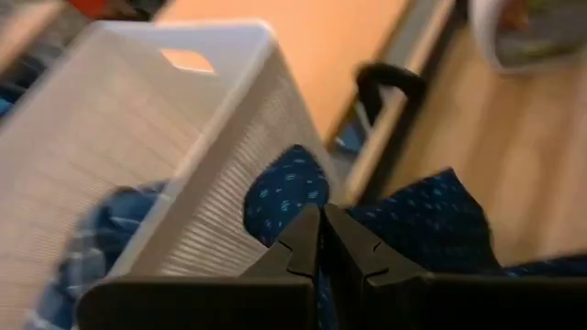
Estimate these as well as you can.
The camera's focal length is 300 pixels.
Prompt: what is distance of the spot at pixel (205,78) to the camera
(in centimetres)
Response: approximately 29.5 centimetres

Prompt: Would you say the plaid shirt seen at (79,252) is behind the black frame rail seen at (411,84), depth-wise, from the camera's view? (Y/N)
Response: N

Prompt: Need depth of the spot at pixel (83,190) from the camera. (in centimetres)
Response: approximately 37.0 centimetres

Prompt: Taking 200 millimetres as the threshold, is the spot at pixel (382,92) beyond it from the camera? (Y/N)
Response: Y

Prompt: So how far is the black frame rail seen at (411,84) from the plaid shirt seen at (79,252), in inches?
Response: approximately 14.6 inches

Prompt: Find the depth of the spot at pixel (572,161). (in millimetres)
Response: approximately 264 millimetres

